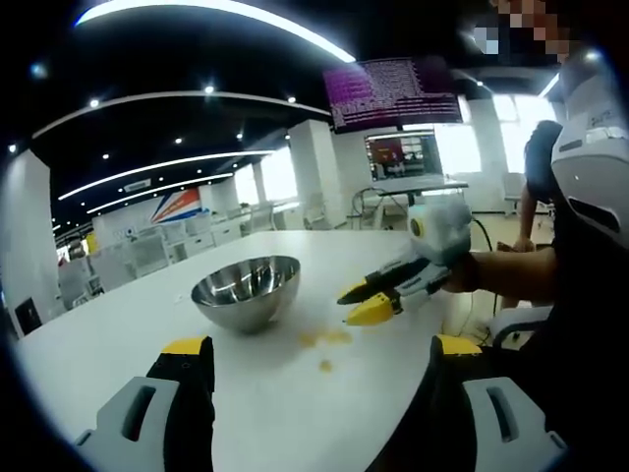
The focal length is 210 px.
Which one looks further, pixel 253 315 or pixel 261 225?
pixel 261 225

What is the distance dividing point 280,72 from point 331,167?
253.8cm

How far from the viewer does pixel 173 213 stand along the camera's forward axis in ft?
18.83

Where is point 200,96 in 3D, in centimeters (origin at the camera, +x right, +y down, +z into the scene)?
(-186.8, -221.4, 219.9)

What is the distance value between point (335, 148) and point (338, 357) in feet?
16.98

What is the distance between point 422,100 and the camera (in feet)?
2.29

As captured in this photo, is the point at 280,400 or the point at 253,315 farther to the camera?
the point at 253,315

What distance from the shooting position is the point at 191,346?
81 millimetres

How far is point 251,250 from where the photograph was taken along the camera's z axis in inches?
37.63

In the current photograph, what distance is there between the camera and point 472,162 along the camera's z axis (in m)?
3.12

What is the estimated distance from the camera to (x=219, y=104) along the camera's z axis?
2.66 metres

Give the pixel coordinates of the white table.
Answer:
(295,413)

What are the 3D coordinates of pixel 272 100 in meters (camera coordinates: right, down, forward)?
(-0.887, -2.525, 3.048)

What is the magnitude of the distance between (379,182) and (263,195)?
4931mm

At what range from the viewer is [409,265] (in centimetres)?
27.3

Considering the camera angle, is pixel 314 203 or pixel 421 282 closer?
pixel 421 282

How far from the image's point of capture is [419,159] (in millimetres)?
845

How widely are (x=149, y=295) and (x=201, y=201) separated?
241.76 inches

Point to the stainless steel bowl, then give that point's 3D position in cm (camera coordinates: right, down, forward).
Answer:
(246, 290), at (-16.0, 10.2, 41.0)
